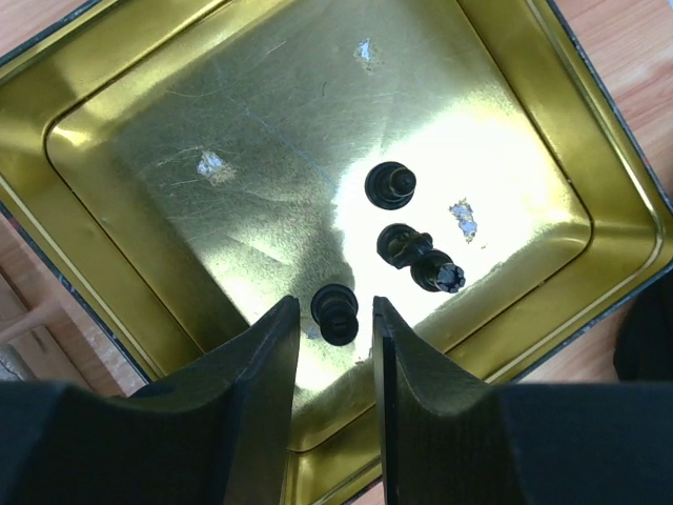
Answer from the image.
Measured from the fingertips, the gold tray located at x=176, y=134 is ten centimetres away.
